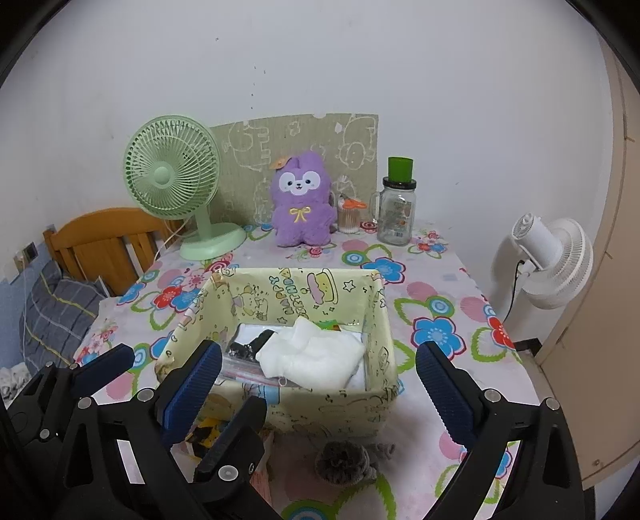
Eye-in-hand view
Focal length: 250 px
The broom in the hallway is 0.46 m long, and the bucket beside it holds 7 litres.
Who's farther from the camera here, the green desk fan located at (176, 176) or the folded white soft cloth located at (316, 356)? green desk fan
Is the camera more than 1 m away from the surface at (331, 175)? no
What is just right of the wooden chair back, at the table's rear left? It is a green desk fan.
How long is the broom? 0.46 m
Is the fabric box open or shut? open at the top
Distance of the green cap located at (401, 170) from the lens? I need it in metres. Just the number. 0.432
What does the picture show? Two black gripper arms reach toward a table with a floral cloth, holding a cartoon-print box with white fabric inside, a green fan, a purple plush toy and a glass jar, with a white fan off to the right.
